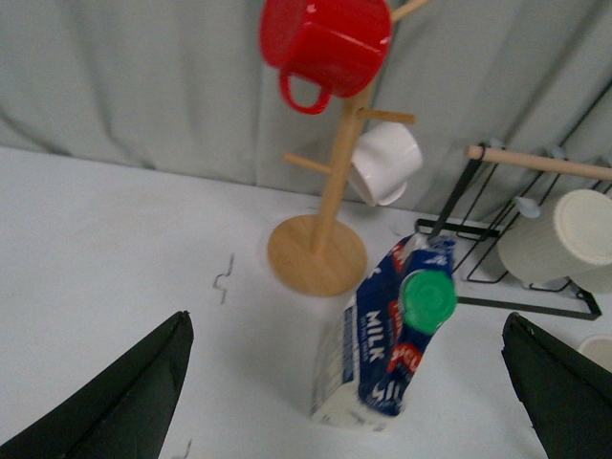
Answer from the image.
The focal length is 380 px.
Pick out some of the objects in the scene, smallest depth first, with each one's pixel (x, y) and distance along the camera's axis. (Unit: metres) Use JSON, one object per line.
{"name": "red mug", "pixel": [339, 46], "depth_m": 0.253}
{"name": "milk carton", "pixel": [365, 364], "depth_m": 0.277}
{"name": "white mug", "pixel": [571, 235], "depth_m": 0.348}
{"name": "white mug", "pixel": [383, 158], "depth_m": 0.380}
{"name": "wooden mug tree", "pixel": [318, 254], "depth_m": 0.465}
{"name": "black wire dish rack", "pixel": [485, 282], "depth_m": 0.484}

